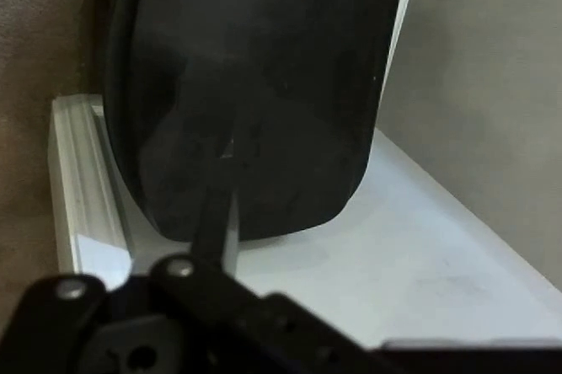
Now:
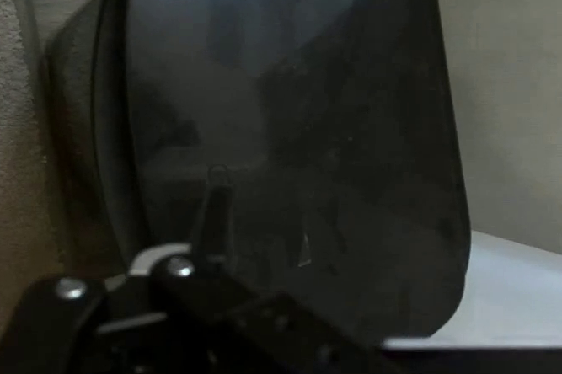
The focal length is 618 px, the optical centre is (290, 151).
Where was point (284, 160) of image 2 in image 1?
[233, 86]
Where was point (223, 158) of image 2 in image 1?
[190, 74]
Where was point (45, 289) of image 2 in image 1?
on the gripper
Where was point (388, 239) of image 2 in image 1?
[293, 159]
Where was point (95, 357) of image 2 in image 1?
on the gripper
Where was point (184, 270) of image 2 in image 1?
on the gripper
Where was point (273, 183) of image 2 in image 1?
[220, 99]
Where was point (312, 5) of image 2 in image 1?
out of view
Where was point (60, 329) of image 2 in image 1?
on the gripper
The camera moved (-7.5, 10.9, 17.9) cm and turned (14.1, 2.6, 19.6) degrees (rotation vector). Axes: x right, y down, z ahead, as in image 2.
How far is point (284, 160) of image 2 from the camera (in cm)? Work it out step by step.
In image 1: (233, 86)
Lens distortion: small
Corrected for the turn = (233, 86) rotated by (-14.1, -2.6, -19.6) degrees = (212, 264)
Shift in y = 264 - 160 = 104 px
Pixels from centre = 264 - 151 = 113 px
Depth = (focal length * move down - pixels from centre * move ahead) / shift = (618 * 10.9 - 113 * 17.9) / 104 = (6736.2 - 2022.7) / 104 = 4713.5 / 104 = 45.3 cm
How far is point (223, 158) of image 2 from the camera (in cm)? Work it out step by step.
In image 1: (190, 74)
Lens distortion: small
Corrected for the turn = (190, 74) rotated by (-14.1, -2.6, -19.6) degrees = (166, 268)
Shift in y = 268 - 158 = 110 px
Pixels from centre = 268 - 151 = 117 px
Depth = (focal length * move down - pixels from centre * move ahead) / shift = (618 * 10.9 - 117 * 17.9) / 110 = (6736.2 - 2094.3) / 110 = 4641.9 / 110 = 42.2 cm
